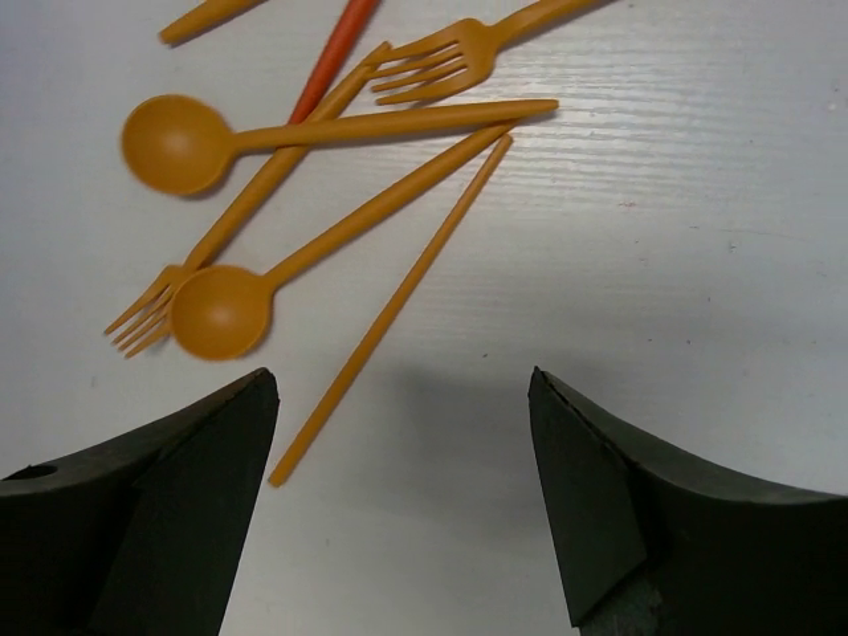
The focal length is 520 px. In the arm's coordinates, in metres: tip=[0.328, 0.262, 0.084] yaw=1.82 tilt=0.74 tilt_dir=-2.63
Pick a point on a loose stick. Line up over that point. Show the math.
Loose stick: at (396, 302)
Where the gripper would land: (449, 337)
Gap right in the picture ~ -0.022 m
Gap up in the picture ~ 0.014 m
Picture right, in the arm's axes = (cos(yaw), sin(yaw)) = (cos(1.82), sin(1.82)) = (-0.247, 0.969)
Picture up, in the arm's axes = (-sin(yaw), cos(yaw)) = (-0.969, -0.247)
Move = gap right * picture right + gap up * picture up = -0.022 * (-0.247, 0.969) + 0.014 * (-0.969, -0.247) = (-0.008, -0.025) m
New position = tip + move = (0.328, 0.262) + (-0.008, -0.025) = (0.320, 0.237) m
Length of the move = sqrt((-0.008)**2 + (-0.025)**2) = 0.026 m
Lined up to begin with (within 0.02 m)? 0.026 >= 0.02, so no
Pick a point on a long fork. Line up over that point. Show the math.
Long fork: at (141, 318)
Where the gripper would land: (449, 337)
Gap right in the picture ~ -0.146 m
Gap up in the picture ~ 0.002 m
Picture right, in the arm's axes = (cos(yaw), sin(yaw)) = (cos(1.82), sin(1.82)) = (-0.247, 0.969)
Picture up, in the arm's axes = (-sin(yaw), cos(yaw)) = (-0.969, -0.247)
Move = gap right * picture right + gap up * picture up = -0.146 * (-0.247, 0.969) + 0.002 * (-0.969, -0.247) = (0.034, -0.142) m
New position = tip + move = (0.328, 0.262) + (0.034, -0.142) = (0.362, 0.120) m
Length of the move = sqrt(0.034**2 + (-0.142)**2) = 0.146 m
Lined up to begin with (within 0.02 m)? 0.146 >= 0.02, so no
